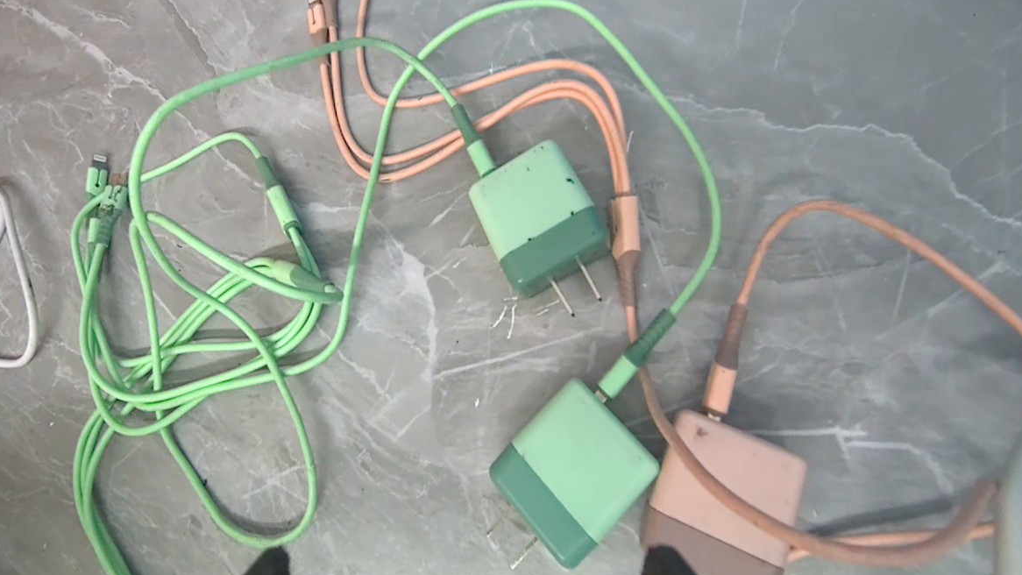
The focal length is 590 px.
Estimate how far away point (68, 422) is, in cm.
29.2
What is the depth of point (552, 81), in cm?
26.5
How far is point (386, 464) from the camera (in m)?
0.245
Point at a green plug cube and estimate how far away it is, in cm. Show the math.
Pixel: (571, 470)
Edge pixels: (526, 520), (621, 424)
Span in pixels = √((621 - 526)² + (520 - 424)²) = 135 px
Physical span ≈ 4.4 cm
Depth = focal length × physical span / span in pixels = 590 × 4.4 / 135 = 19.2 cm
